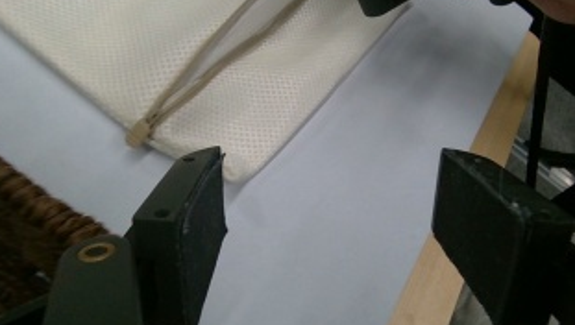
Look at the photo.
> Depth estimate for point <548, 161>, please.
Roughly 134.6 cm from the viewpoint.
> In the actual world, point <285, 4> is how far from point <400, 259>?
Best guess: 22.1 cm.
> From the viewpoint of this shot, is point <187, 318> under 11 cm away? Return a boolean.
True
> What depth would a depth sensor at the camera report for point <555, 124>?
Depth: 148.5 cm.
> point <285, 4> vs point <400, 259>, which is further away
Probably point <285, 4>.
> How far is point <524, 69> from where the picture was taken?
Depth: 43.4 cm.
> Estimate the distance that separates point <187, 318> and point <555, 124>.
It's about 174.8 cm.
> please estimate depth for point <76, 24>
Depth: 26.8 cm.
